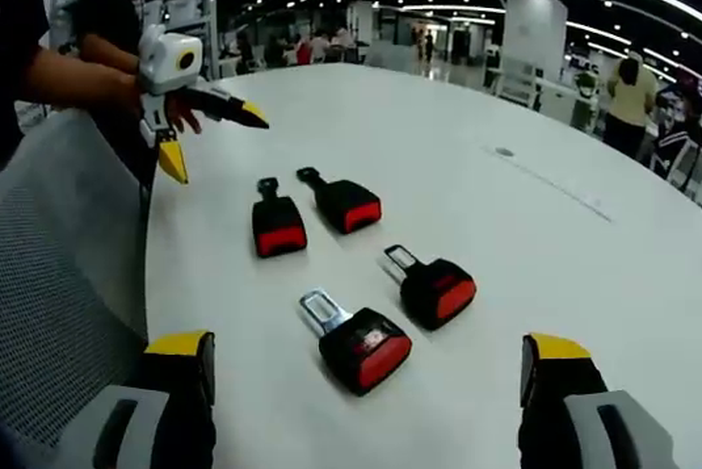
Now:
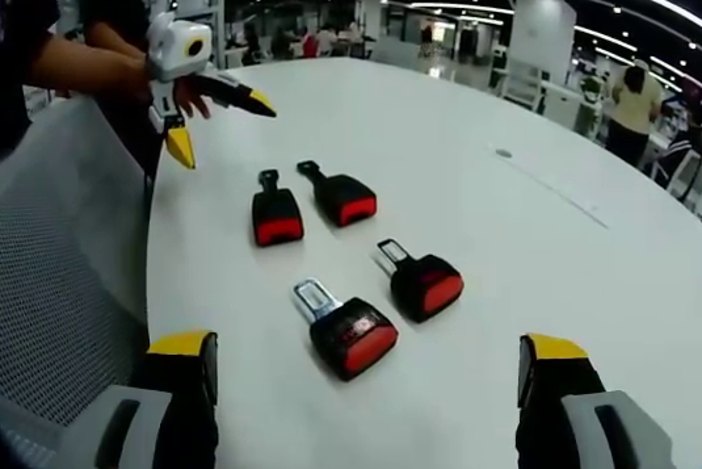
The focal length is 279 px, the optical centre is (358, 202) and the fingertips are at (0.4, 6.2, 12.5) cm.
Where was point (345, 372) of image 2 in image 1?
[359, 387]
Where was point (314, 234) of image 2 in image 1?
[317, 242]
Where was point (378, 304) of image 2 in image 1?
[389, 313]
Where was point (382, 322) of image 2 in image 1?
[394, 332]
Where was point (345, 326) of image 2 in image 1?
[356, 339]
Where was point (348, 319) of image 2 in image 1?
[359, 332]
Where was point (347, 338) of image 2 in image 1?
[359, 351]
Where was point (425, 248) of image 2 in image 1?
[434, 253]
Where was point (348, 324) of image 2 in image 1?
[359, 337]
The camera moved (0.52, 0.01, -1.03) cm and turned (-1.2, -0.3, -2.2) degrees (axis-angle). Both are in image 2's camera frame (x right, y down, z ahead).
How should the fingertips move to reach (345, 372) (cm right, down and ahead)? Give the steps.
In image 1: (359, 387)
Lens distortion: too large to triangulate
Depth ≈ 16.3 cm
Right of the camera ≈ -0.8 cm
Down from the camera ≈ 11.4 cm
Offset = (right, down, depth) - fingertips = (-0.8, 11.4, 16.3) - (0.4, 6.2, 12.5) = (-1.2, 5.2, 3.8) cm
Would closing now pinch that exact spot? no
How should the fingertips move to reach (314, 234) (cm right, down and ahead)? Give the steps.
In image 1: (317, 242)
Lens distortion: small
With the camera's turn undone = (317, 242) rotated by (1.2, 0.3, 2.2) degrees = (317, 234)
Disparity in x = 317 - 314 = 3 px, too small to triangulate
Depth ≈ 30.0 cm
Right of the camera = (x - centre x) * depth / focal length = (314 - 358) * 30.0 / 279 = -4.7 cm
Down from the camera = (y - centre y) * depth / focal length = (234 - 202) * 30.0 / 279 = 3.4 cm
Offset = (right, down, depth) - fingertips = (-4.7, 3.4, 30.0) - (0.4, 6.2, 12.5) = (-5.1, -2.8, 17.5) cm
Would closing now pinch that exact spot? no
